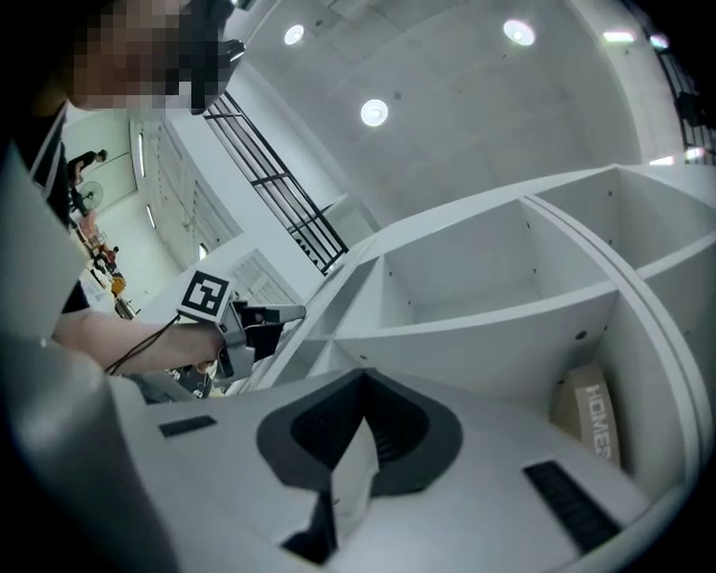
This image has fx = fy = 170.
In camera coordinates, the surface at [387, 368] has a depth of 0.3 m.
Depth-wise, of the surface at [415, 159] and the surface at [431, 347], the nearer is the surface at [431, 347].
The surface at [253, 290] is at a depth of 2.5 m.
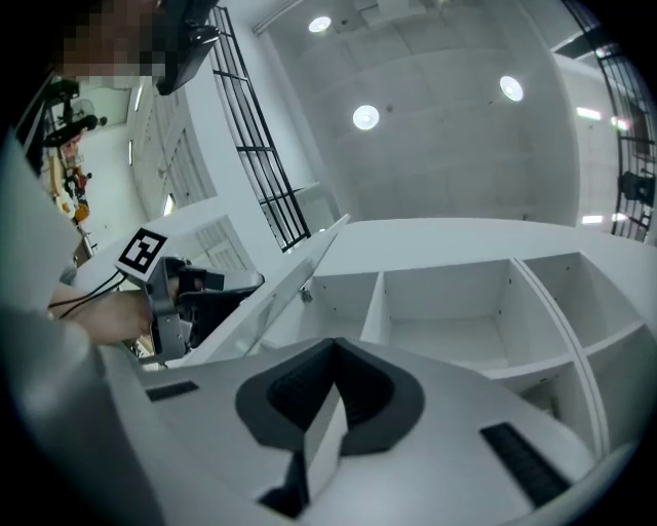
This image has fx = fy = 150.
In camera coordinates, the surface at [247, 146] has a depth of 1.7 m.
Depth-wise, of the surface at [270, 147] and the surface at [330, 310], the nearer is the surface at [330, 310].
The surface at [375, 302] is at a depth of 0.4 m.
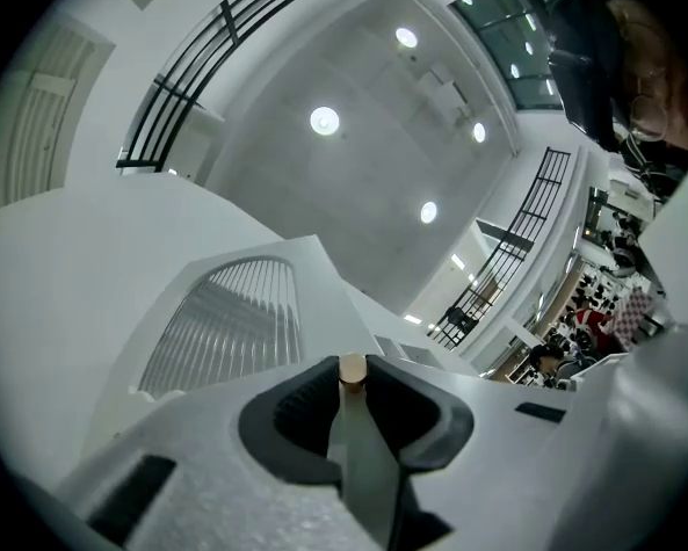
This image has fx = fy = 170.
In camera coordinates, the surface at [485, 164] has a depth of 4.2 m.
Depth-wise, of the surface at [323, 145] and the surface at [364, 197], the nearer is the surface at [323, 145].
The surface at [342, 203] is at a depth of 4.5 m.
